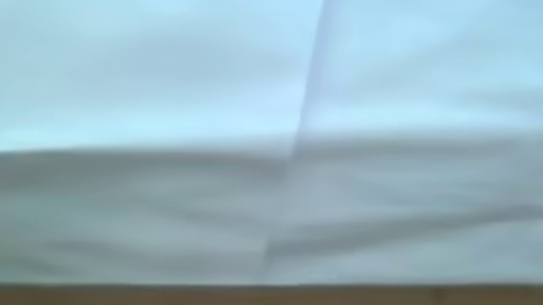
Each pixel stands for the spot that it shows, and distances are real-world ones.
How far do you reckon the spot at pixel (x=84, y=137) is from the spot at pixel (x=94, y=165)? around 29 mm
distance from the spot at pixel (x=339, y=162) to the spot at pixel (x=403, y=137)? around 52 mm
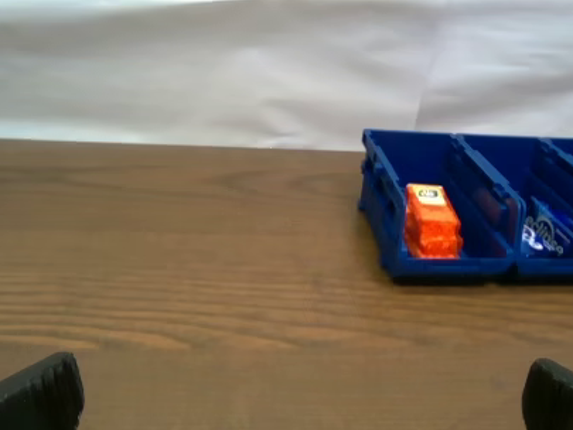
How far do you reckon the spot at pixel (x=236, y=55) is from the spot at pixel (x=85, y=152)? around 225 mm
distance from the spot at pixel (x=74, y=74) to the spot at pixel (x=382, y=344)? around 484 mm
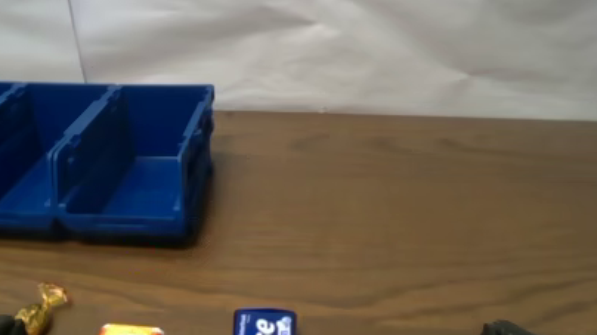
How far do you reckon the spot at pixel (x=392, y=303) is from the spot at pixel (x=300, y=312)? around 65 mm
distance from the spot at pixel (x=107, y=204) to the spot at pixel (x=130, y=168)? around 66 mm
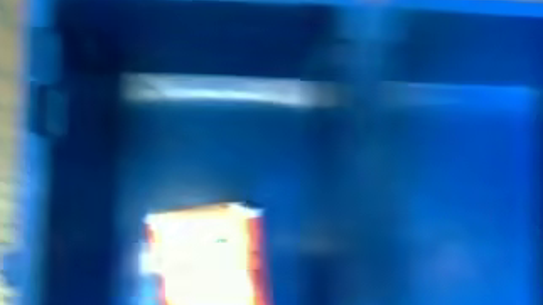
How far do you reckon the spot at pixel (x=277, y=29) is from the spot at pixel (x=177, y=299)? around 96 mm
distance from the spot at pixel (x=511, y=7) to the spot at pixel (x=532, y=14)? around 6 mm
